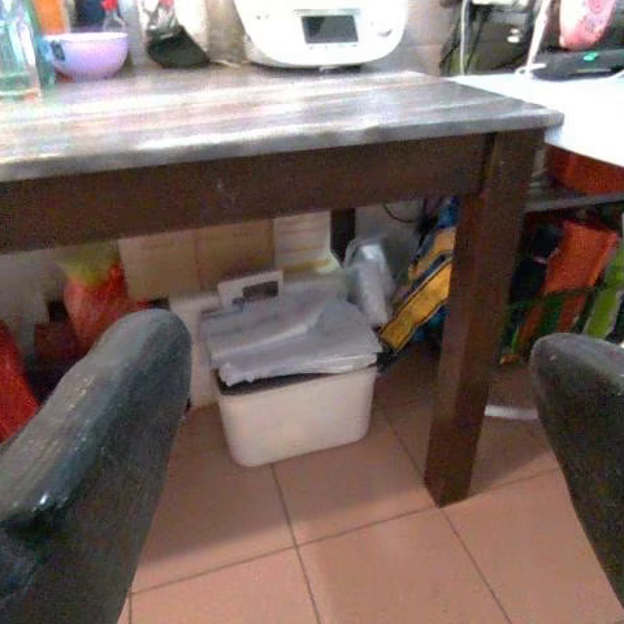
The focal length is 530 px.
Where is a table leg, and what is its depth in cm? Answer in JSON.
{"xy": [490, 215], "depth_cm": 65.9}
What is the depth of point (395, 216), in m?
1.256
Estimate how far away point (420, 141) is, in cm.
57.0
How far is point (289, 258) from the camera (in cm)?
112.8
